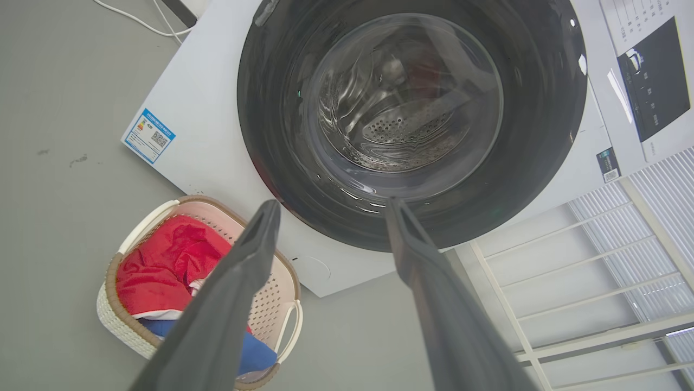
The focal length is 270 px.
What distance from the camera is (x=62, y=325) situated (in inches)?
14.38

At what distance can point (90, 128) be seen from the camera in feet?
1.719

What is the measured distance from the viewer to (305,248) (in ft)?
2.082

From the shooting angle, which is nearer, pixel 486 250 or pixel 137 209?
pixel 137 209

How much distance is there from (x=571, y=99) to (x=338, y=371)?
0.784 meters

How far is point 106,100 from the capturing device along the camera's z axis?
0.578m

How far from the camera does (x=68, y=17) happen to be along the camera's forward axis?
0.594 metres

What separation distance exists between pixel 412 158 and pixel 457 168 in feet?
0.279

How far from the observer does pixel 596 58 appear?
340 mm

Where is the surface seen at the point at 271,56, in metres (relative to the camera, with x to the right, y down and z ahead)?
(-0.101, -0.184, 0.366)

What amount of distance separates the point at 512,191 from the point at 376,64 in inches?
11.74

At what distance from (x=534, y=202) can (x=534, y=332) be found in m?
1.677

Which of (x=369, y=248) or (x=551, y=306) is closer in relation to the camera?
(x=369, y=248)

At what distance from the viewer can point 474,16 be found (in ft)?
1.042

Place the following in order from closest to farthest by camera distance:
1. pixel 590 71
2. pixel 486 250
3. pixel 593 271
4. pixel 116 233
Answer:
pixel 590 71, pixel 116 233, pixel 593 271, pixel 486 250

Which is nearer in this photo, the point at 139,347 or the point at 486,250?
the point at 139,347

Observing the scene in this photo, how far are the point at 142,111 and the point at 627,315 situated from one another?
7.240 ft

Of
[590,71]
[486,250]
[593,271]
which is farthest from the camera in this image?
[486,250]

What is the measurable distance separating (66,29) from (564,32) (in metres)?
0.971

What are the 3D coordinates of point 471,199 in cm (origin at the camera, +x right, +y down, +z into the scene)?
(22.0, 1.8, 45.4)

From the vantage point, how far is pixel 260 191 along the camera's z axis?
55.0 cm

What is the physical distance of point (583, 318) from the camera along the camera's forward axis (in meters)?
1.444

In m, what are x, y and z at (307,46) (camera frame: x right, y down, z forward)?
(-0.052, -0.199, 0.369)
